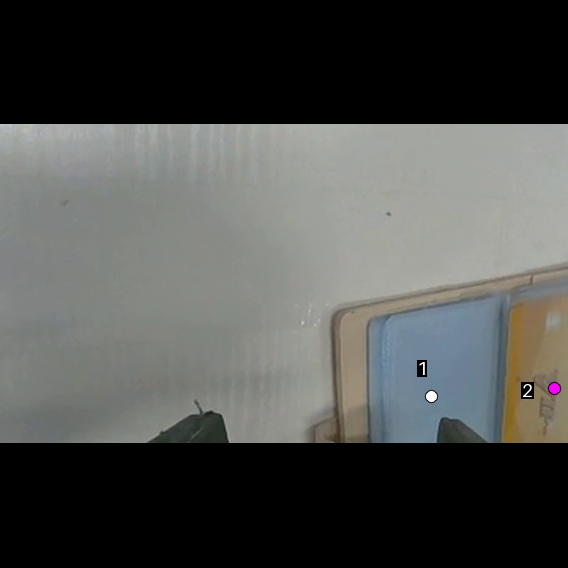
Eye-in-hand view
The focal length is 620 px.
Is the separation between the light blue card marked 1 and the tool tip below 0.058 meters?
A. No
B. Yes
A. No
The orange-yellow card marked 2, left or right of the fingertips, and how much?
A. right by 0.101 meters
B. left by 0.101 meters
A. right by 0.101 meters
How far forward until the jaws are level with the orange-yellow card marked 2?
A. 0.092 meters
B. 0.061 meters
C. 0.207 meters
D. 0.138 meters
A. 0.092 meters
